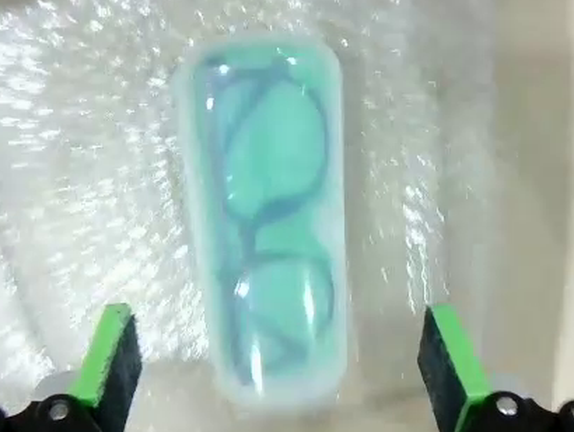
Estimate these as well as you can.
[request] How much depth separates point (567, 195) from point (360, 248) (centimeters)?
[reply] I'd say 7.7 centimeters.
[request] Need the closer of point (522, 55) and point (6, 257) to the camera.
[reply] The closer one is point (522, 55).
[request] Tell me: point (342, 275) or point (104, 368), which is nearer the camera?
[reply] Going with point (104, 368).
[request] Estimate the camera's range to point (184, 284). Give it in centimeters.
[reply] I'd estimate 22.7 centimeters.
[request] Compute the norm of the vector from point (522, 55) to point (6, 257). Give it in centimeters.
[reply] Estimated: 23.2 centimeters.
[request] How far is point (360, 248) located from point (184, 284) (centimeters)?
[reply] They're about 8.1 centimeters apart.
